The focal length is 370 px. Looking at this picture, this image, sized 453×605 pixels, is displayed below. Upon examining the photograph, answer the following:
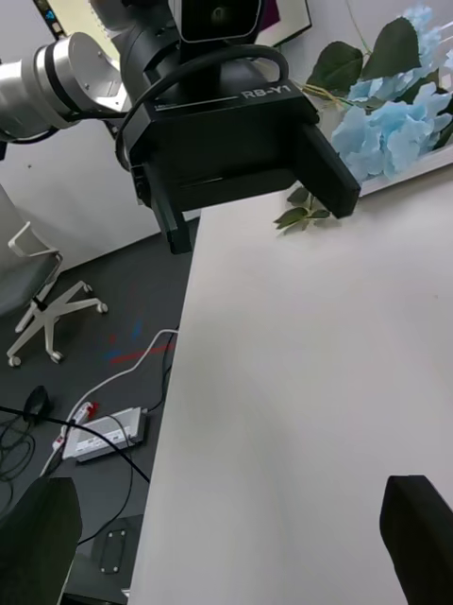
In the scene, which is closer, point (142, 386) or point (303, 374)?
point (303, 374)

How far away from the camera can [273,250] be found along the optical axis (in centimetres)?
56.8

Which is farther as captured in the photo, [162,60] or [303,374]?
[303,374]

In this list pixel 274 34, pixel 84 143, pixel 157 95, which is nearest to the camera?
pixel 157 95

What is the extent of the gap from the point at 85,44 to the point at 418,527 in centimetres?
39.7

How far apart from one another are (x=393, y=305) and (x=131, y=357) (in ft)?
5.54

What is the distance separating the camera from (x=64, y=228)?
288.4 centimetres

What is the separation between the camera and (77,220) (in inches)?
111.20

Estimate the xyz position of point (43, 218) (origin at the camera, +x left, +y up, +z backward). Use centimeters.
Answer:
(136.5, 65.2, -283.4)

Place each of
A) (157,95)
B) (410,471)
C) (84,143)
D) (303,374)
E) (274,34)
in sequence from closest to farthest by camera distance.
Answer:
(157,95) < (410,471) < (303,374) < (274,34) < (84,143)

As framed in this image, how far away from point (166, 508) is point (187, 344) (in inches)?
8.09

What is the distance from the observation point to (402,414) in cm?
30.7

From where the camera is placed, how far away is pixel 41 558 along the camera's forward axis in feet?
0.26

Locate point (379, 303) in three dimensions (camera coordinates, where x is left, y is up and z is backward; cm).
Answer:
(-17.2, 0.0, -40.1)

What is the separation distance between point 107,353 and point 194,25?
2.01 metres

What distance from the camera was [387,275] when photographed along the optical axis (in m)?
0.43

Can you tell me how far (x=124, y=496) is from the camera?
1.32 metres

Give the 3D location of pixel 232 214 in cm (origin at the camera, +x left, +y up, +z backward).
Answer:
(-2.1, 17.3, -71.9)

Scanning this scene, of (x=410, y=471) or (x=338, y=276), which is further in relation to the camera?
(x=338, y=276)

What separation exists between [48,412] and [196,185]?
1.99 m

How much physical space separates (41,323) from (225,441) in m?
2.38

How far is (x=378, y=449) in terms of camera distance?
29.5cm

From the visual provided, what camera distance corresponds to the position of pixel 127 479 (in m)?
1.37
